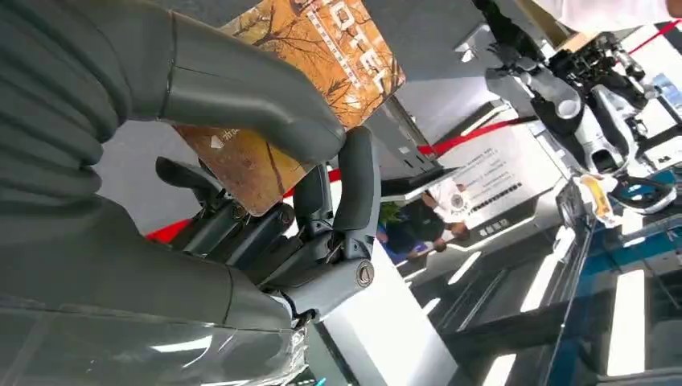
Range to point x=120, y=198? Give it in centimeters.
I'd say 223.8 cm.
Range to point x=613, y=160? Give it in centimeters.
I'd say 155.7 cm.
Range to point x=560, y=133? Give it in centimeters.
I'd say 170.2 cm.
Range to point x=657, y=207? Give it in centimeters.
I'd say 170.5 cm.
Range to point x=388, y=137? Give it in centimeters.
I'd say 142.2 cm.
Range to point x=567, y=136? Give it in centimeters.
I'd say 166.6 cm.
